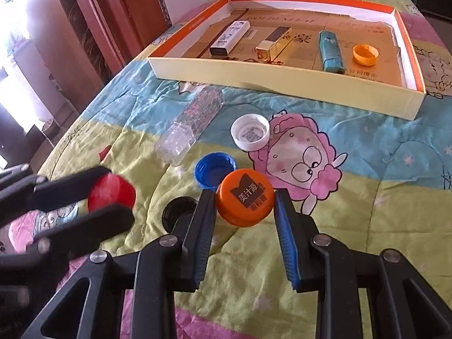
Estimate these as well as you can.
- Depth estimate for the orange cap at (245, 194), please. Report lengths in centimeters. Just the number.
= 11.3
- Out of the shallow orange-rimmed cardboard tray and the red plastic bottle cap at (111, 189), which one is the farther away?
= shallow orange-rimmed cardboard tray
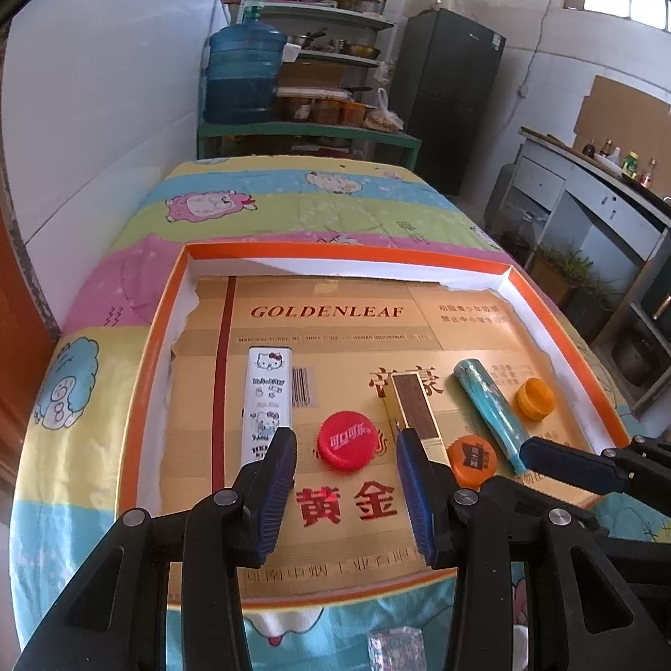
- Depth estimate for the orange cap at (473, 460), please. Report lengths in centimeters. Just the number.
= 15.2
